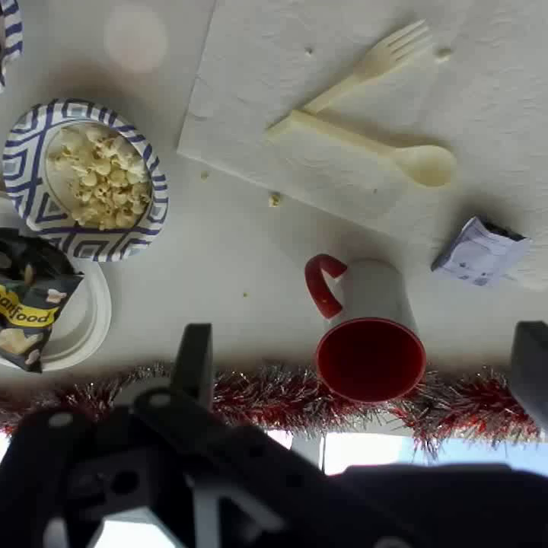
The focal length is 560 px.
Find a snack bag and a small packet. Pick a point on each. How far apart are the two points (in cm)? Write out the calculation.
Snack bag: pixel (9, 297), depth ≈ 55.7 cm
Small packet: pixel (477, 255), depth ≈ 49.5 cm
Gap in the image plane ≈ 44.4 cm
Depth gap = 55.7 - 49.5 = 6.2 cm
Distance = √(gap in the image plane² + depth gap²) = √(44.4² + 6.2²) = 44.8 cm
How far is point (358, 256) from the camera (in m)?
0.53
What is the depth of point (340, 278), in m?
0.51
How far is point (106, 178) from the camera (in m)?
0.52
